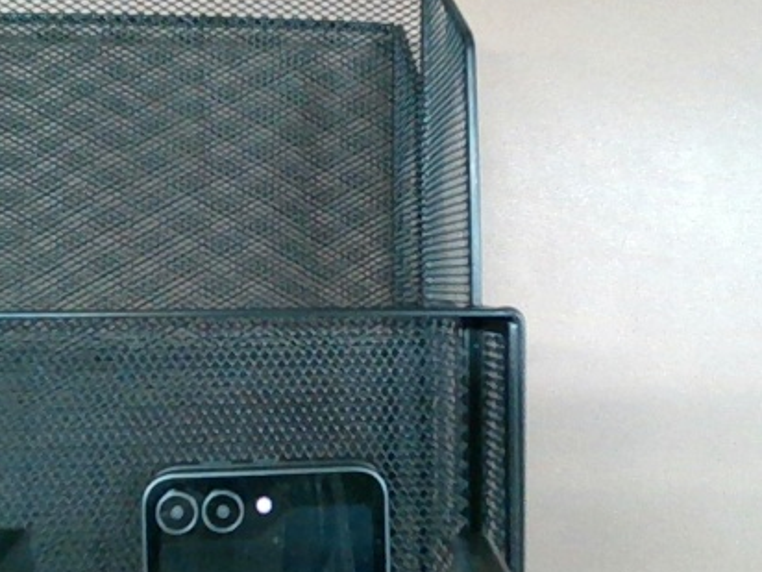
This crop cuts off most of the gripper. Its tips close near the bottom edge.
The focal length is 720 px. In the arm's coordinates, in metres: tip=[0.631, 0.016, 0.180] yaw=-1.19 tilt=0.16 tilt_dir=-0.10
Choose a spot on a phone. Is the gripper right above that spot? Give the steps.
Phone: pixel (265, 556)
Spot straight below the gripper: (247, 497)
Offset right in the picture ≈ 0.005 m
Offset up in the picture ≈ -0.018 m
Picture right, in the arm's axes = (cos(yaw), sin(yaw)) = (cos(-1.19), sin(-1.19)) = (0.372, -0.928)
Picture up, in the arm's axes = (-sin(yaw), cos(yaw)) = (0.928, 0.372)
Move = offset right * picture right + offset up * picture up = 0.005 * (0.372, -0.928) + (-0.018) * (0.928, 0.372) = (-0.015, -0.011) m
Target = tip + move = (0.631, 0.016) + (-0.015, -0.011) = (0.616, 0.005) m
Distance to move = sqrt((-0.015)^2 + (-0.011)^2) = 0.019 m
Lined up (within 0.02 m)? 0.019 < 0.02, so yes
